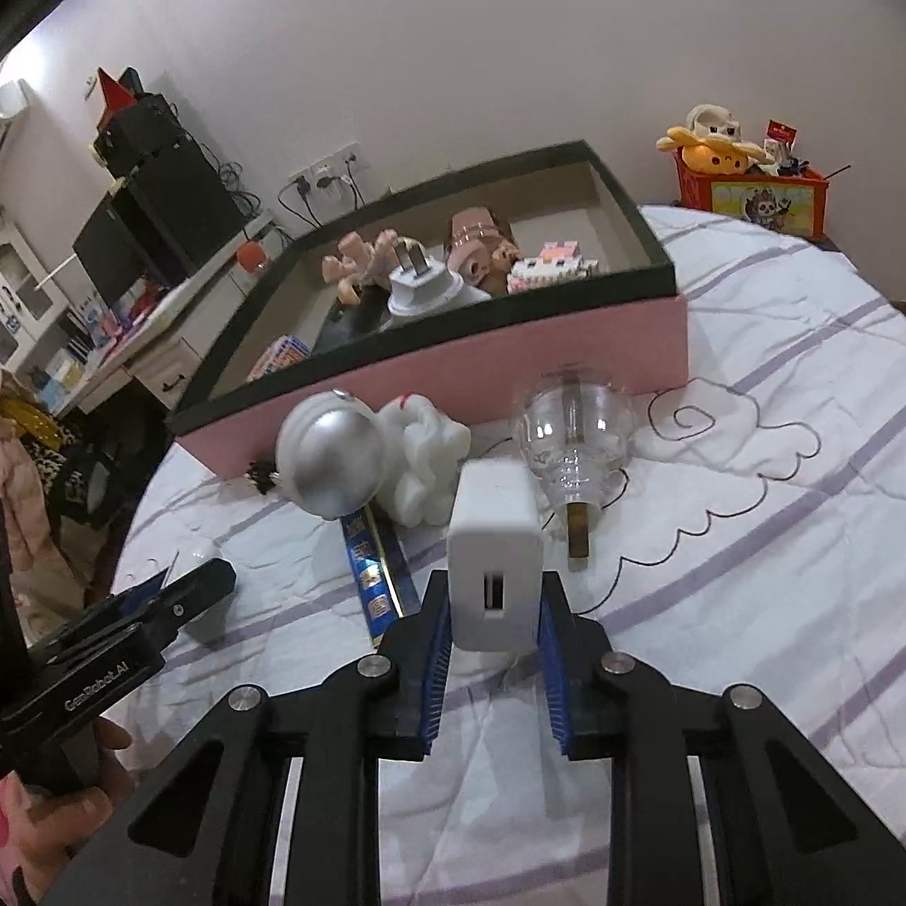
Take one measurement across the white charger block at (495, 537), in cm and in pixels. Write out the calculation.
True size: about 5.9 cm
Edges: (495, 458), (495, 651)
Size in the image = 651 - 458 = 193 px
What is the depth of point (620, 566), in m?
0.14
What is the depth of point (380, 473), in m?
0.15
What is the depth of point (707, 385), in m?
0.16
